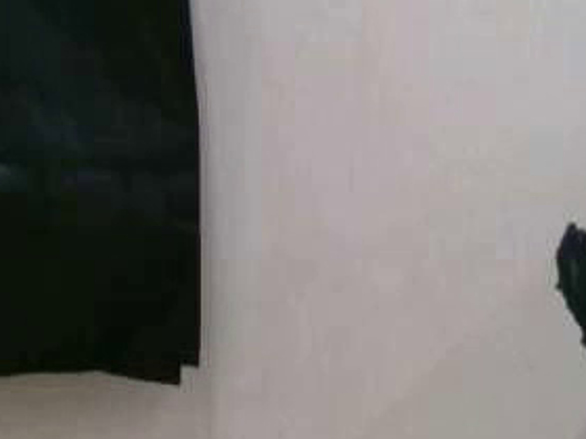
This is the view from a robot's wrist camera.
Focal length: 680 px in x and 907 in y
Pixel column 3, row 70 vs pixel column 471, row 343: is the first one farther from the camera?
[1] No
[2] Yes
[1] No
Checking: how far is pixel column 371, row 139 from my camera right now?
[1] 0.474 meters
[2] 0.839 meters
[1] 0.474 meters
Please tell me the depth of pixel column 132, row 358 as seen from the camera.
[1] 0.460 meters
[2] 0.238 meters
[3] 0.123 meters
[1] 0.460 meters
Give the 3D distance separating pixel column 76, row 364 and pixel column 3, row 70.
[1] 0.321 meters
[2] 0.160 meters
[2] 0.160 meters
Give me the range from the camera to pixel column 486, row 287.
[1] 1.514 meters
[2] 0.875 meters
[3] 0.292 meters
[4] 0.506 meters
[4] 0.506 meters
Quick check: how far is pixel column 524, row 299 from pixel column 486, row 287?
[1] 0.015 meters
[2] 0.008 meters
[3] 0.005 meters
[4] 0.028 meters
[4] 0.028 meters
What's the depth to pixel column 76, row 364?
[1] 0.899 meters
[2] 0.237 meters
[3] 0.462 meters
[3] 0.462 meters
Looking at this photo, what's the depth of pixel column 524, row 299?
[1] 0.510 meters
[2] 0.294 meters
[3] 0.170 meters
[1] 0.510 meters
